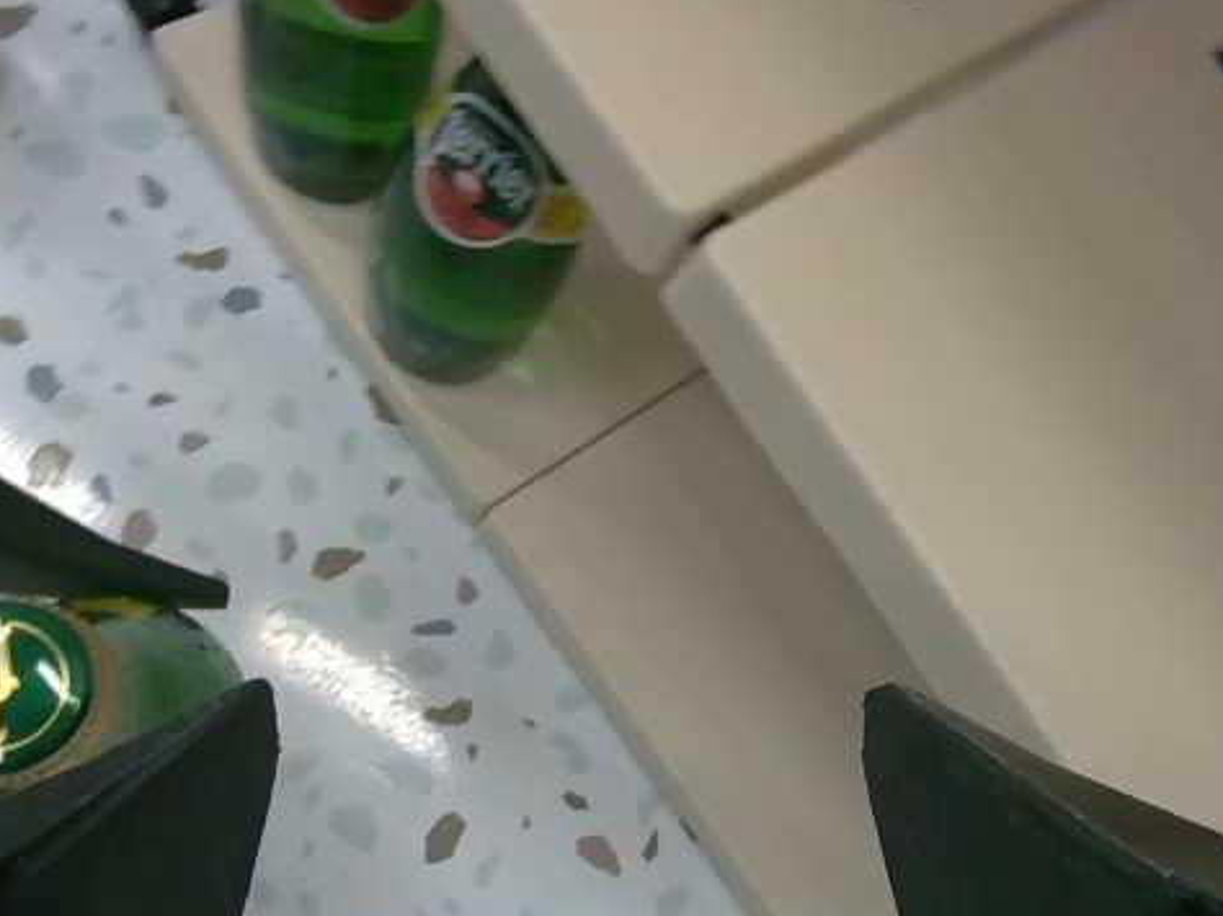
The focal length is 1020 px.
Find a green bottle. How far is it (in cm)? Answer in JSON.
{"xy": [339, 24], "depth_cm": 30.6}
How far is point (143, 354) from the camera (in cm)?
39.4
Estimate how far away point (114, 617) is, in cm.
21.3
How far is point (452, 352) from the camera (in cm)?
36.4
